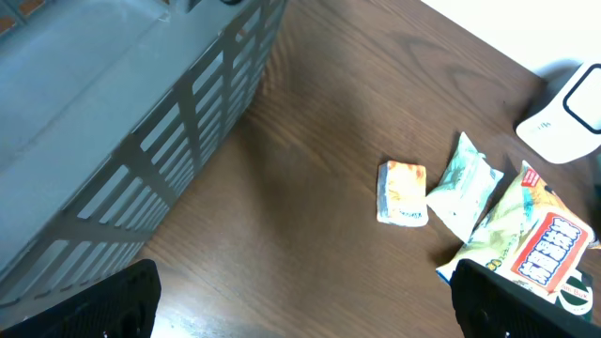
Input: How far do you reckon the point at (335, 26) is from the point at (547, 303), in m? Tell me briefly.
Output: Straight line: 0.451 m.
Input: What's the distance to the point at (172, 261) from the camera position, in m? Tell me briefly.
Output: About 0.315 m.
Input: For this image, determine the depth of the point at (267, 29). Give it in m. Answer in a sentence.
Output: It's roughly 0.207 m from the lens.
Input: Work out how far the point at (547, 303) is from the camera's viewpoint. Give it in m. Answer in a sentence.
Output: It's 0.064 m away.
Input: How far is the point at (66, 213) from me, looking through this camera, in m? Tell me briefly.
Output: Roughly 0.099 m.
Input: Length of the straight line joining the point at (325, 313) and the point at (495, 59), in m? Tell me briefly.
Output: About 0.480 m apart.
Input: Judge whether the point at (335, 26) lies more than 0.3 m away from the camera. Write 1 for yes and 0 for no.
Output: 1
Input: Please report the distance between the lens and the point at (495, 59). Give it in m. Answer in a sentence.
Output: I'd estimate 0.501 m.
